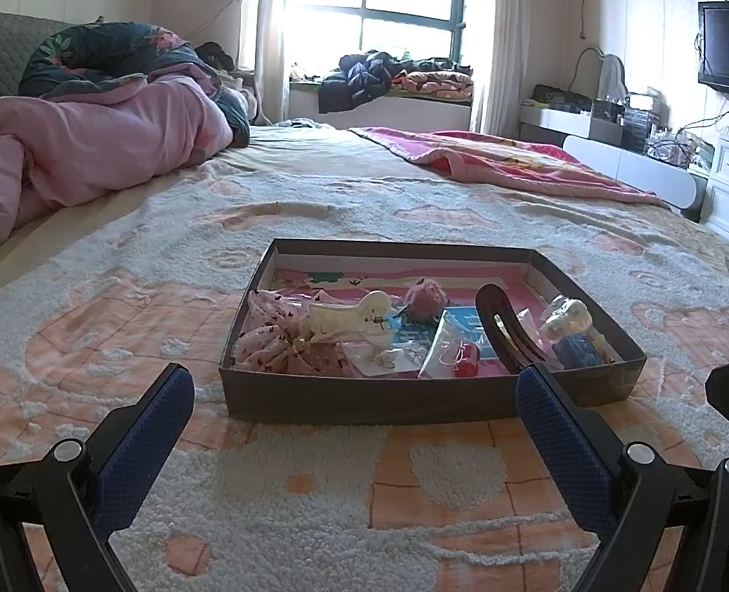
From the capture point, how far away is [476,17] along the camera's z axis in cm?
252.3

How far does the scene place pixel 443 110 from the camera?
273.0cm

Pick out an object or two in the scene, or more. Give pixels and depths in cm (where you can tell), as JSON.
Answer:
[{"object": "dark brown hair clip", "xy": [502, 323], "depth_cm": 30.1}, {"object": "clear bag", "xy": [460, 356]}, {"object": "pink pom-pom", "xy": [424, 297], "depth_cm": 33.5}, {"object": "pink scrunchie", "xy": [269, 339], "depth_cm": 26.9}, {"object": "shallow dark box", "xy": [353, 402], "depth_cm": 22.7}, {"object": "pink duvet", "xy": [30, 152], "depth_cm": 45.7}]

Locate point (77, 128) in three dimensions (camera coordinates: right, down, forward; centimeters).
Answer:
(-49.9, -27.9, 51.1)

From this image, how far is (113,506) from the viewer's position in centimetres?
5.9

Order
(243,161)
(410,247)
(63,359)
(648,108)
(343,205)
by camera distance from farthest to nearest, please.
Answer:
(648,108) → (243,161) → (343,205) → (410,247) → (63,359)

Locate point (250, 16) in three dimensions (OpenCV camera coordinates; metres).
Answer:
(-0.753, -1.848, 2.097)

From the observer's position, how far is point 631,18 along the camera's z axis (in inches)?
69.29

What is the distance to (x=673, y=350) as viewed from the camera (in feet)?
1.04

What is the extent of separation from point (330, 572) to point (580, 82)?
3499 mm

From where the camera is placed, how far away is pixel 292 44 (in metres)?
2.55

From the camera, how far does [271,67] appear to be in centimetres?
227.6

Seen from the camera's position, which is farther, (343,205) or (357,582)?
(343,205)

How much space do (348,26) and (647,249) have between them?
3174 mm

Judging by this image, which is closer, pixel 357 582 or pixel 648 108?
pixel 357 582

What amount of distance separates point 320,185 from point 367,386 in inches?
23.35

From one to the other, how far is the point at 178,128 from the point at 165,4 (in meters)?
2.41

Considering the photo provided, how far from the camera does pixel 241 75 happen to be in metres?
2.24
